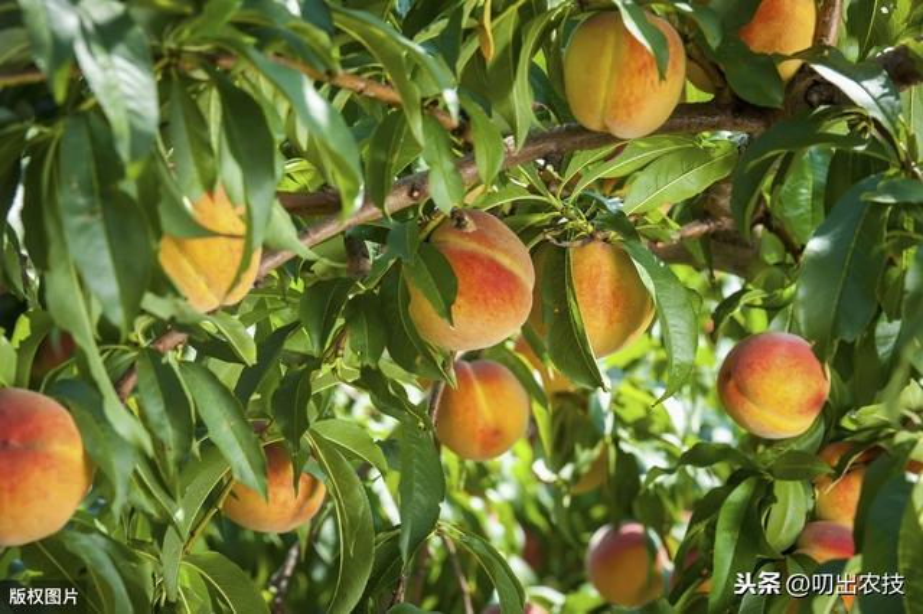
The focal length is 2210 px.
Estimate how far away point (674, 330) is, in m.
1.199
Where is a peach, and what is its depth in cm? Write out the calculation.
Location: (478, 284)
Edge pixels: (460, 350), (495, 218)
Span in the image = √((495 − 460)² + (350 − 218)²) = 137 px
True span ≈ 7.3 cm
Distance = focal length × true span / span in the image = 2210 × 7.3 / 137 = 117.8 cm
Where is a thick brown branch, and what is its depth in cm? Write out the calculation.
Location: (522, 156)
Edge pixels: (263, 260), (769, 113)
Span in the image = √((769 − 263)² + (260 − 113)²) = 527 px
True span ≈ 28.5 cm
Distance = focal length × true span / span in the image = 2210 × 28.5 / 527 = 119.5 cm
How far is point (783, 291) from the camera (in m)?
1.420
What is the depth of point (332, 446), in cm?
125.0
